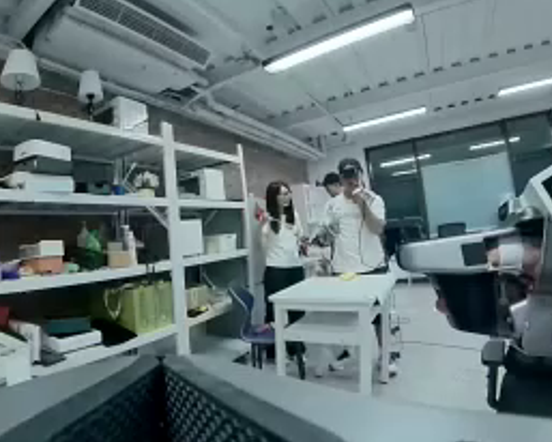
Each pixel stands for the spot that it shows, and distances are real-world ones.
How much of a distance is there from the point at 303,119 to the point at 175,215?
3.128 m

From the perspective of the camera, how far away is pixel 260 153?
4.762 m

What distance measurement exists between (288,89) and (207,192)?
2079 millimetres

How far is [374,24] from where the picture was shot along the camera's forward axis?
2.118 metres

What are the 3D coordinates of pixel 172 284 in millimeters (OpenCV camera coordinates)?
(-636, 415, 1988)

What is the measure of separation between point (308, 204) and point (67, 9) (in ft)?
14.317

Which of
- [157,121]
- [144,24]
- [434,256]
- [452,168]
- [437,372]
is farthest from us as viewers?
[452,168]

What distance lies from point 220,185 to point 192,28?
4.300 ft

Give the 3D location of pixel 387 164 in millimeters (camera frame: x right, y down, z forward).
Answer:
(2018, -981, 5982)

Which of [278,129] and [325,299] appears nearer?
[325,299]

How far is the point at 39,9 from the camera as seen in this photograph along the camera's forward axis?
4.401ft

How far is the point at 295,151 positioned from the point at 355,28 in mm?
3244

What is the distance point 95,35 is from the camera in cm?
162.6

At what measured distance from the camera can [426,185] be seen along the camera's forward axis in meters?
5.754

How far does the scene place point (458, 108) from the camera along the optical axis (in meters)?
5.403

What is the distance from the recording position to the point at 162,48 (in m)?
1.989

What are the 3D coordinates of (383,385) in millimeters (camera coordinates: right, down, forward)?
(793, 1131, 2262)

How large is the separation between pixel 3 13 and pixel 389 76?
13.369 feet

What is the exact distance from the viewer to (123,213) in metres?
2.263

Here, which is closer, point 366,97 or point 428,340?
point 428,340

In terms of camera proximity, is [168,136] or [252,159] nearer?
[168,136]

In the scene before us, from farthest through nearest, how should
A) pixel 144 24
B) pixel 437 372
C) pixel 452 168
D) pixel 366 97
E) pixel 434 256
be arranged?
1. pixel 452 168
2. pixel 366 97
3. pixel 437 372
4. pixel 144 24
5. pixel 434 256

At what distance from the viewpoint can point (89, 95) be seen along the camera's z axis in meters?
1.562
